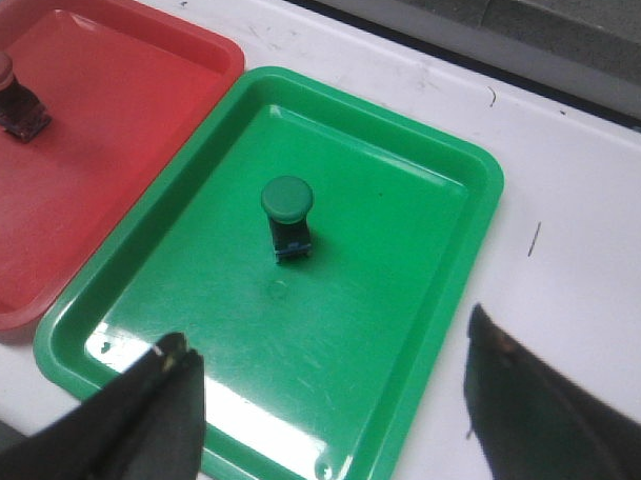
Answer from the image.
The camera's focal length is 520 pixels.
Check whether the point at (140, 461) lies at a greater depth than the point at (144, 25). Reply YES or NO. NO.
Compute the norm of the vector from the point at (44, 98) to the point at (144, 25). Approximately 4.8 in.
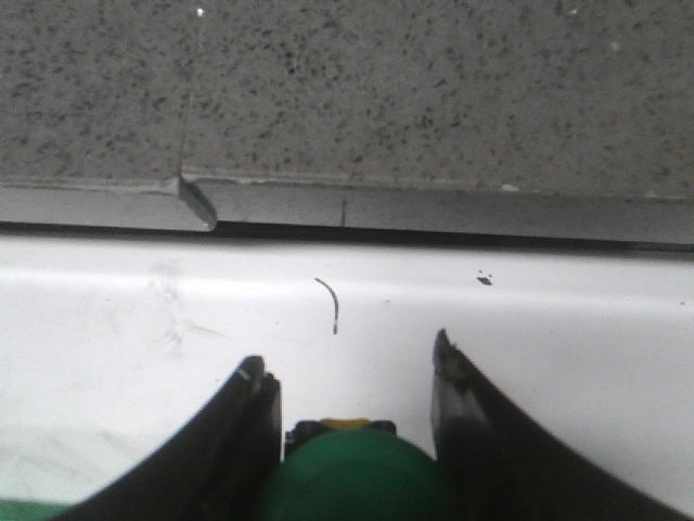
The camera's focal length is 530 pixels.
Check whether the point at (566, 205) lies at a greater depth than the point at (211, 411). Reply YES or NO. YES.
Compute the norm of the vector from the point at (536, 356) to the point at (325, 408). Approximately 3.8 in.
